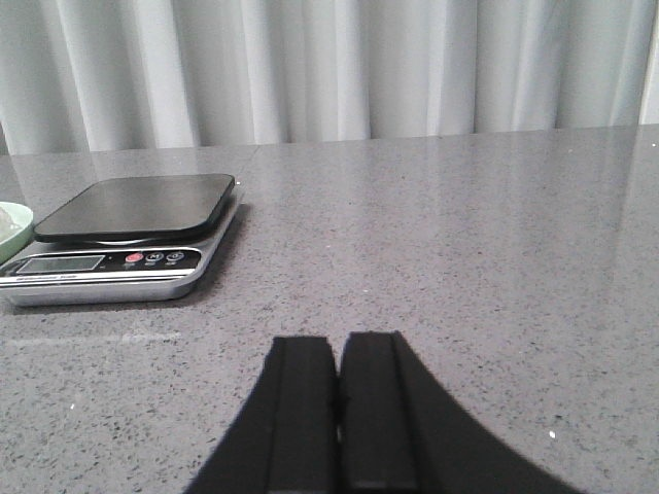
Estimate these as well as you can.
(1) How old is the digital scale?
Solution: The photo can't show how old the scale is.
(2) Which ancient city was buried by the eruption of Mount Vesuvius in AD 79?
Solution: Pompeii
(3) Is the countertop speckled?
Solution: Yes, the countertop has a speckled pattern.
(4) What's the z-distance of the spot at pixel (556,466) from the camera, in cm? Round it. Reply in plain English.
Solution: Looks like 21 centimetres.
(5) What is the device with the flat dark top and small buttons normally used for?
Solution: It is a scale, normally used for weighing things such as food ingredients.
